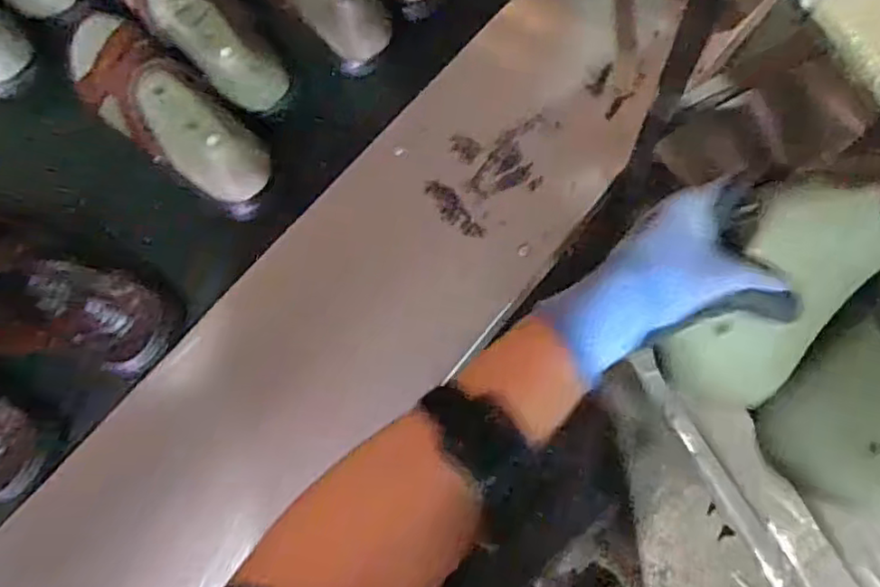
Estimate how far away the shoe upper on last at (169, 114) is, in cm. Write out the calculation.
Edges: (72, 29), (262, 201)
Actual size ≈ 25.1 cm
Size in pixels = √((262 − 72)² + (201 − 29)²) = 256 px
Focal length ≈ 630 px
Distance from the camera = focal length × actual size ÷ size in pixels = 630 × 25.1 ÷ 256 = 61.8 cm
